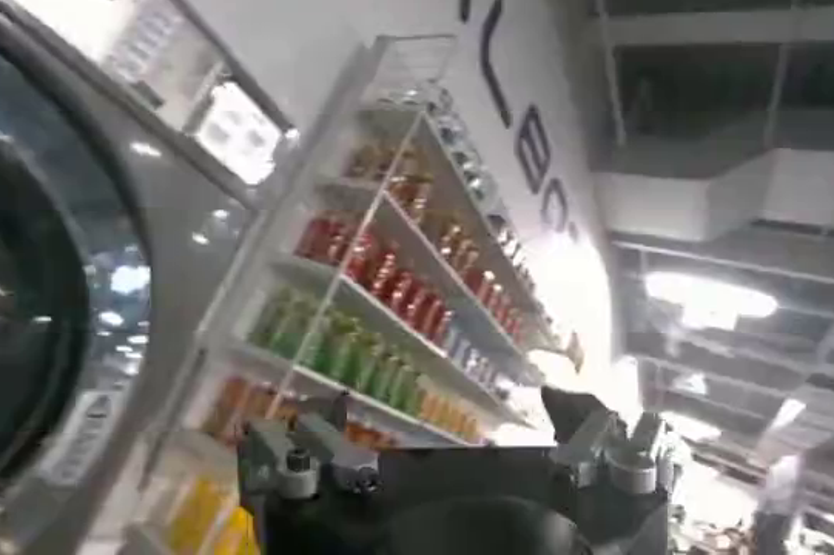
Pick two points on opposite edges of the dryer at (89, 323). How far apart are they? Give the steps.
True span ≈ 48.4 cm
Edges: (89, 63), (89, 524)
Span in pixels = 524 - 63 = 461 px
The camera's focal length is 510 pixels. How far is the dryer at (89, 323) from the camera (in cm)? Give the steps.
Distance = focal length · true span / span in pixels = 510 · 48.4 / 461 = 53.5 cm
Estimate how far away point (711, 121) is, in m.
4.84
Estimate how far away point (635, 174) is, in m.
4.90
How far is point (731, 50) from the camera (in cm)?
415.2
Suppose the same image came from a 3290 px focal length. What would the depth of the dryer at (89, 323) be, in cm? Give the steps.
Distance = focal length · true span / span in pixels = 3290 · 48.4 / 461 = 345.4 cm
